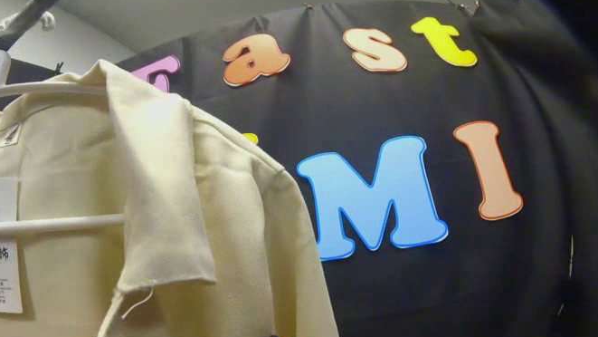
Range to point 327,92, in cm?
Approx. 80.0 cm.
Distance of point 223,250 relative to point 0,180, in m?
Approx. 0.140 m.
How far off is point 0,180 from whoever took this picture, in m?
Approx. 0.100 m.
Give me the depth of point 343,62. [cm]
Approx. 83.2 cm.
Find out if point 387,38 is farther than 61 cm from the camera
Yes.
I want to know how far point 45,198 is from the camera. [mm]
Approx. 112 mm.
